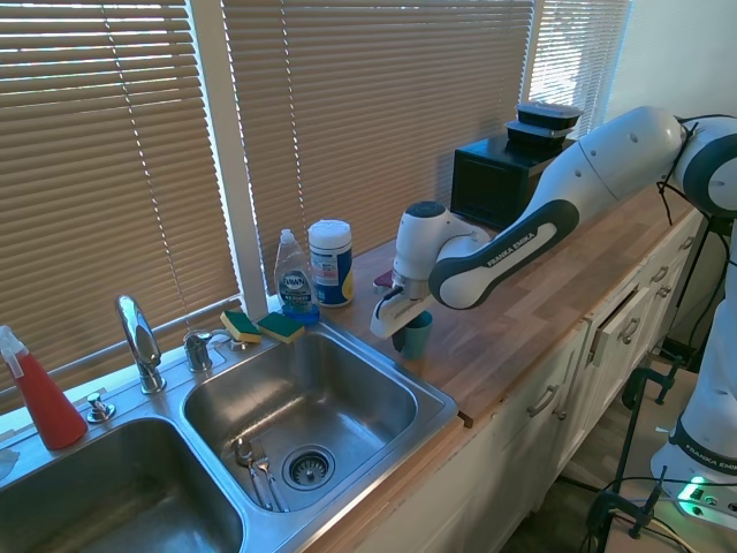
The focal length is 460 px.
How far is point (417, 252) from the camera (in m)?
0.830
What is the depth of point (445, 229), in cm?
81.5
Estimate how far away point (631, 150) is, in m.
0.630
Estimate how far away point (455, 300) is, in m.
0.756
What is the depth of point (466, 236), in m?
0.816
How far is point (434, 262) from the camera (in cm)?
85.2
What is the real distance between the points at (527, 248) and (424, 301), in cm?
30.3
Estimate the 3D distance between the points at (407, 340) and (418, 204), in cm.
33.5
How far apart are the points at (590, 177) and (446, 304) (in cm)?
28.6
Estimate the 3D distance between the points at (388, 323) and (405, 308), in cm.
5.5
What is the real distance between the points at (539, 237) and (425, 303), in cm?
33.0
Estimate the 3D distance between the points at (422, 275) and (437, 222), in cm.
11.0
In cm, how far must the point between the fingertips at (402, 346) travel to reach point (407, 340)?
1.7
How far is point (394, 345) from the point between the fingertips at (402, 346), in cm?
2.8
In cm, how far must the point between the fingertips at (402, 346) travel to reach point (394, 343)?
3.1
